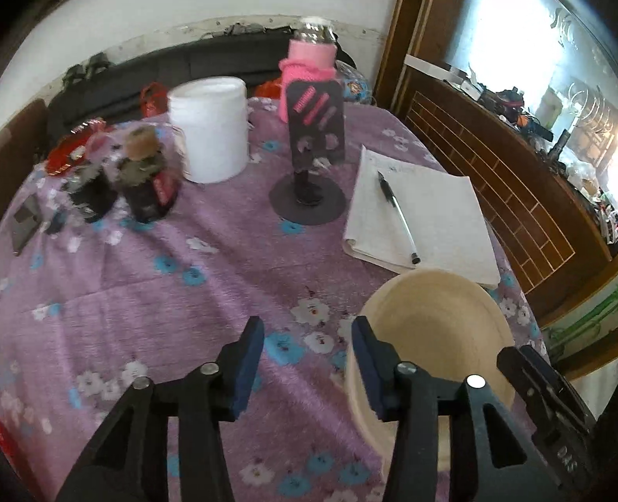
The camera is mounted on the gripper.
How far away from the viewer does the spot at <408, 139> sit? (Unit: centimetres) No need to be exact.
~37 cm
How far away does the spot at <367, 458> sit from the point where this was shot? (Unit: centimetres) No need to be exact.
~12 cm
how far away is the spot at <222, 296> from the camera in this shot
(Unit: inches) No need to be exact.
~7 in
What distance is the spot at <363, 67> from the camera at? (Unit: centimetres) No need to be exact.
~123 cm
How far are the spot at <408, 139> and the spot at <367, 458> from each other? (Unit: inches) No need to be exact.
~18 in
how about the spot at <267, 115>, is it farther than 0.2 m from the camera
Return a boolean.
True
